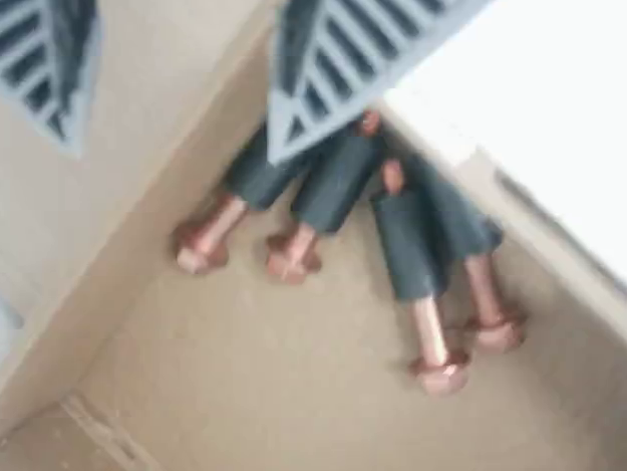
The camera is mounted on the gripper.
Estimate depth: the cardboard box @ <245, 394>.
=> 22.0 cm.
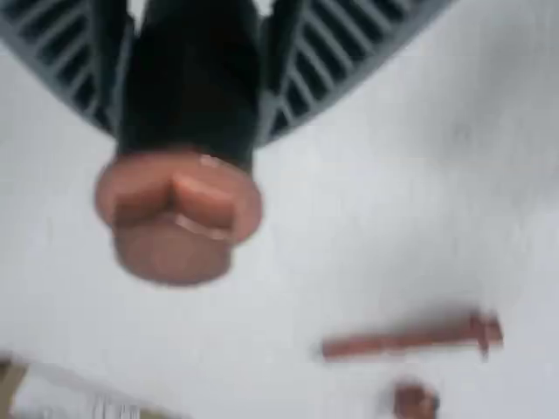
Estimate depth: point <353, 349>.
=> 26.9 cm.
